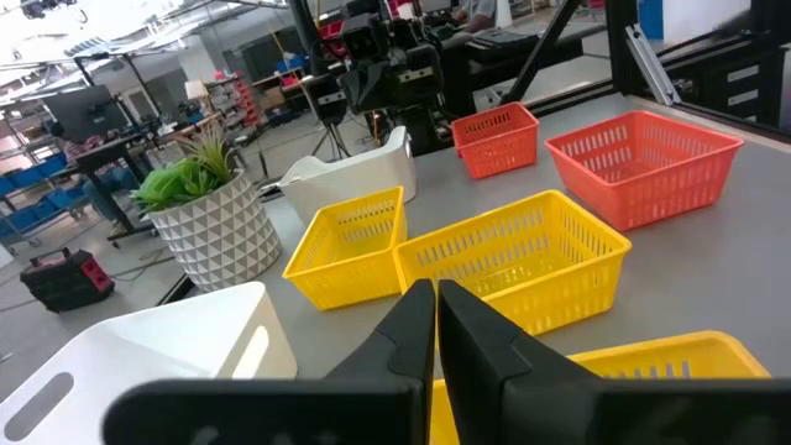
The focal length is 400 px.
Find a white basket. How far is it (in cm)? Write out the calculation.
Position in the image: (319, 184)
Edge pixels: (288, 201), (412, 160)
Size in the image = √((412 − 288)² + (201 − 160)²) = 131 px
Actual size ≈ 21.4 cm
Depth = focal length × actual size / size in the image = 400 × 21.4 / 131 = 65.3 cm
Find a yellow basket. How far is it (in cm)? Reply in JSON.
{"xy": [341, 265], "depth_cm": 40.6}
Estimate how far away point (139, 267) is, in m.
3.083
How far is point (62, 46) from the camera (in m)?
4.057
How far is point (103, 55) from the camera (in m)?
4.165
